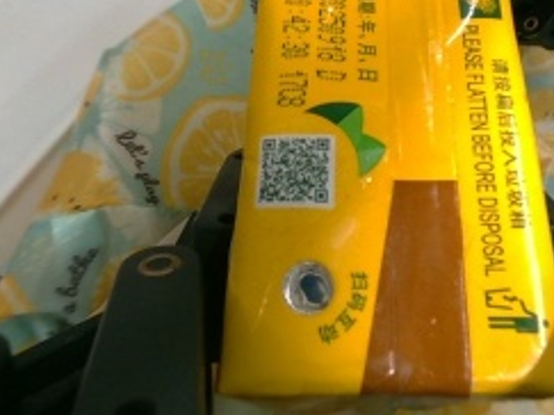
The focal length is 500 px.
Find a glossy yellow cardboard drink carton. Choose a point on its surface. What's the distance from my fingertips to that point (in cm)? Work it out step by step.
Where the fingertips would meet: pixel (357, 188), depth: about 11.4 cm
Glossy yellow cardboard drink carton: pixel (393, 286), depth: about 6.9 cm
Ahead = object depth - fingertip depth = 6.9 - 11.4 = -4.5 cm
Right of the fingertips: about 0.1 cm
Down from the fingertips: about 1.1 cm
Straight-line distance = sqrt(ahead^2 + right^2 + down^2) = sqrt((-4.5)^2 + 0.1^2 + 1.1^2) = 4.6 cm
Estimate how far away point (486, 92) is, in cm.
8.1
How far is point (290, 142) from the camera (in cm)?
7.8
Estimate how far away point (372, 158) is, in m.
0.077
